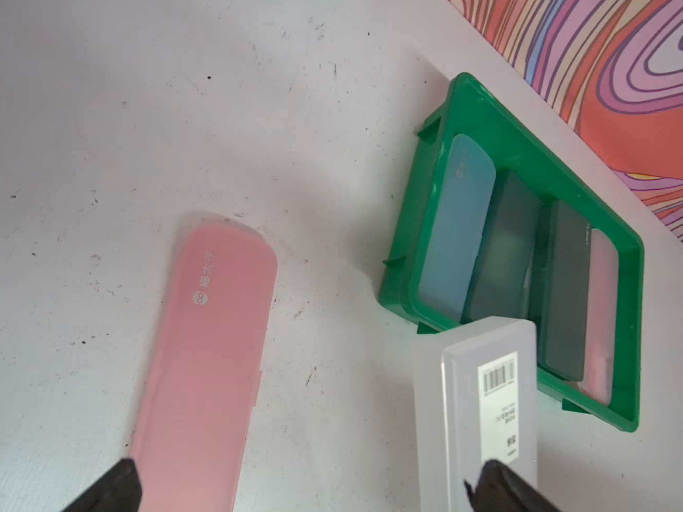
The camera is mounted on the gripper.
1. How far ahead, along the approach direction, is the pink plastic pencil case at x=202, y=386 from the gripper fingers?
12 cm
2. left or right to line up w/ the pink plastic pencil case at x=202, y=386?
left
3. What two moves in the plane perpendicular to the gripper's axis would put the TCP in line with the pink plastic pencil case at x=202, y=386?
left 7 cm, then down 8 cm
